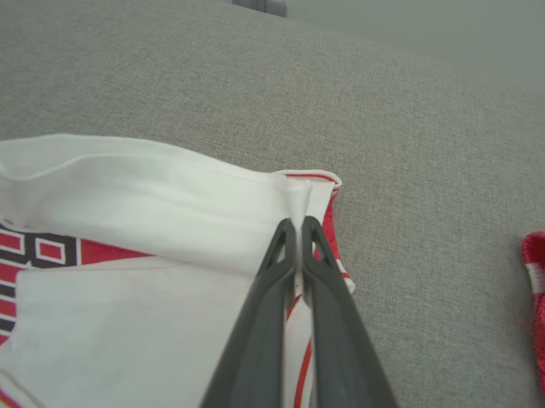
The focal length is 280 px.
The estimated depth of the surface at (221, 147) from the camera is 19.6cm.
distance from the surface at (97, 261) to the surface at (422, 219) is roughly 20.0cm
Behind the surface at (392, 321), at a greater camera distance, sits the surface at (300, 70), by 8.4cm.
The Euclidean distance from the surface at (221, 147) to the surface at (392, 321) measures 15.4cm.
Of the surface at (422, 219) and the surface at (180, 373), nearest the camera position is the surface at (180, 373).
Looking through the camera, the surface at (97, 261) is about 15.5cm away.
